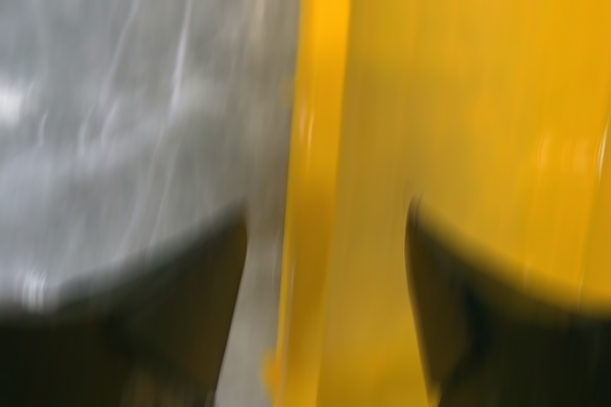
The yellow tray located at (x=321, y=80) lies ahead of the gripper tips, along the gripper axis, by 2.2 centimetres.
